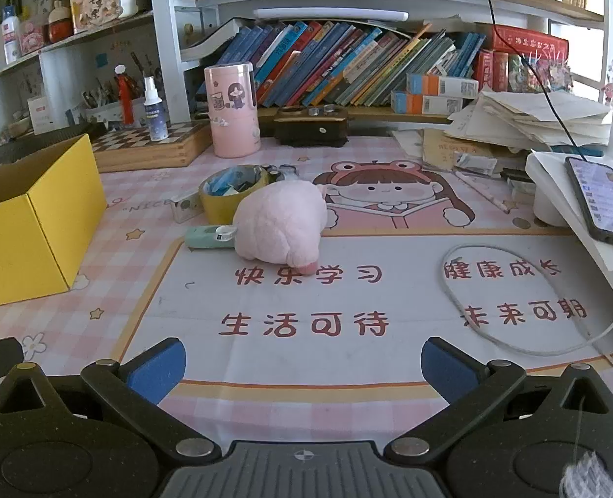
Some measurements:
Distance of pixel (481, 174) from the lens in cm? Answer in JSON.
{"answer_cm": 50.4}
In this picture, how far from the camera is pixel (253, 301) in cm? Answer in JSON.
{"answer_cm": 30.7}
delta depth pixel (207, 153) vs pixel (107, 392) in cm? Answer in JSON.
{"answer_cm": 56.7}
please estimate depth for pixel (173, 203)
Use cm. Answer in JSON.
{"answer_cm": 41.3}
